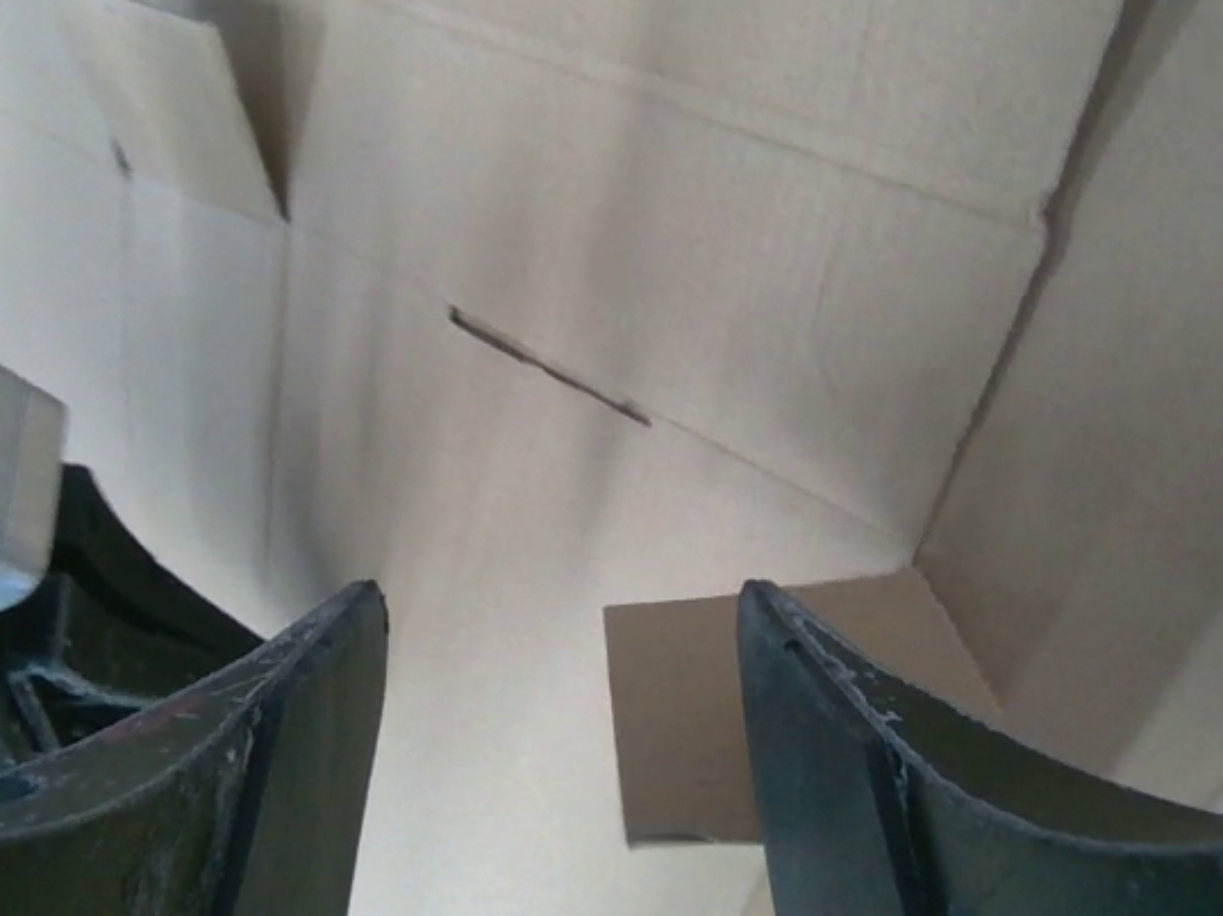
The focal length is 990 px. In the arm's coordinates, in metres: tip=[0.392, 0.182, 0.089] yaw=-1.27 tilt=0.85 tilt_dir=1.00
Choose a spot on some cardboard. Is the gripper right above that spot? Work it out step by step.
Cardboard: pixel (669, 639)
Going straight down, the gripper lands at: (755, 500)
Gap right in the picture ≈ 0.005 m, after correcting for the viewing angle (in raw pixels, the point is left of the landing spot)
Gap up in the picture ≈ -0.013 m
Picture right, in the arm's axes = (cos(yaw), sin(yaw)) = (cos(-1.27), sin(-1.27)) = (0.296, -0.955)
Picture up, in the arm's axes = (-sin(yaw), cos(yaw)) = (0.955, 0.296)
Move = gap right · picture right + gap up · picture up = 0.005 · (0.296, -0.955) + (-0.013) · (0.955, 0.296) = (-0.011, -0.009) m
Target = tip + move = (0.392, 0.182) + (-0.011, -0.009) = (0.381, 0.173) m
Distance to move = √((-0.011)² + (-0.009)²) = 0.014 m
Lined up (within 0.02 m)? 0.014 < 0.02, so yes
